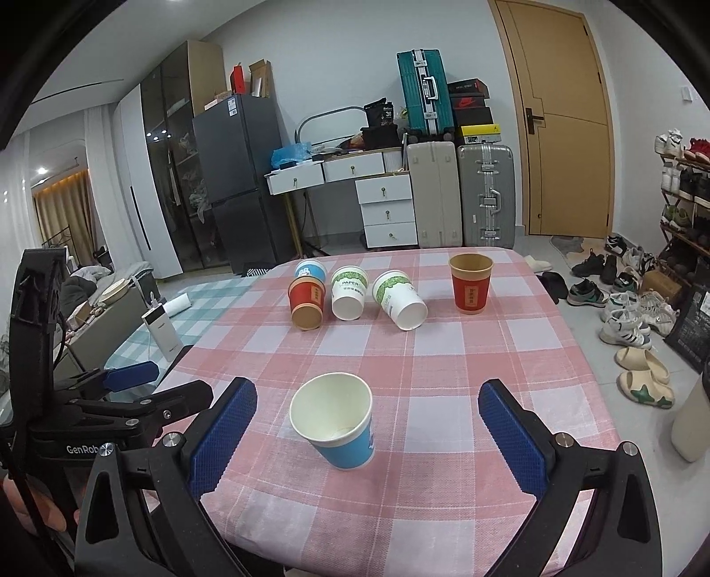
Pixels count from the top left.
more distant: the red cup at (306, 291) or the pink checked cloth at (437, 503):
the red cup
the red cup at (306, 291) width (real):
61 millimetres
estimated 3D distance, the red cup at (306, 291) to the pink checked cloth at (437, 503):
386 millimetres
